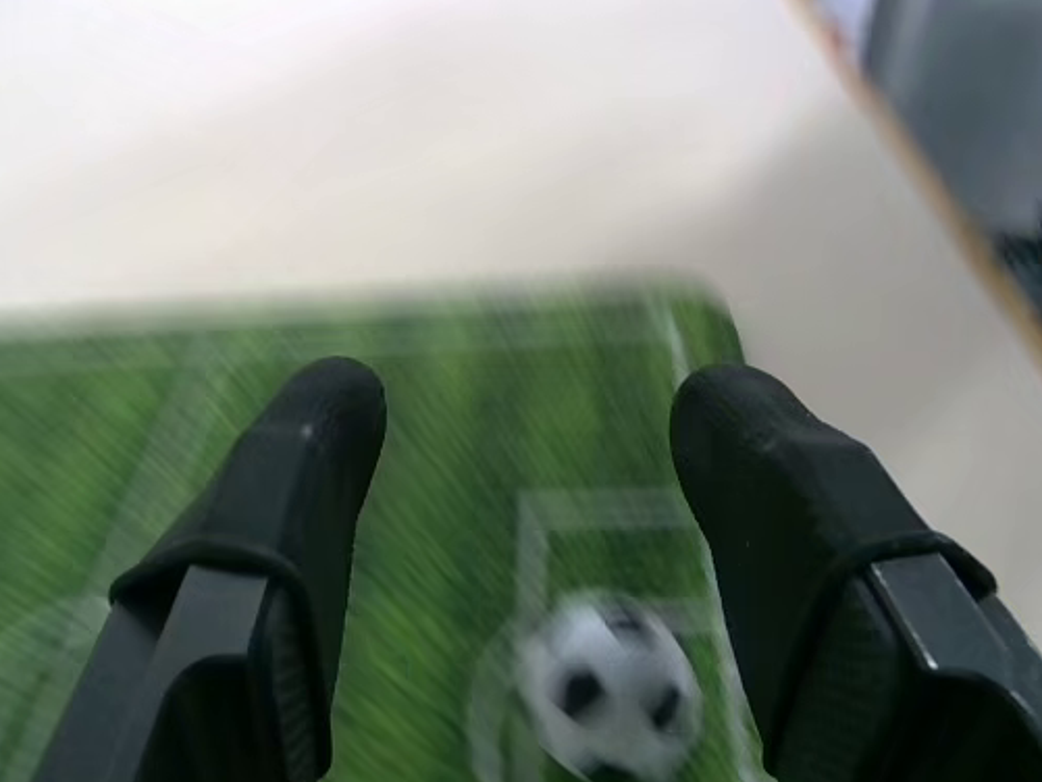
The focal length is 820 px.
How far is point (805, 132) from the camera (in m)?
0.256
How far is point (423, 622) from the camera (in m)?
0.153
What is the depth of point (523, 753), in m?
0.133
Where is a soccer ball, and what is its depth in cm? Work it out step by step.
Location: (622, 718)
Edge pixels: (542, 628), (681, 759)
Size in pixels = √((681 - 542)² + (759 - 628)²) = 191 px
Real size ≈ 3.1 cm
Distance from the camera = focal length · real size / size in pixels = 820 · 3.1 / 191 = 13.3 cm
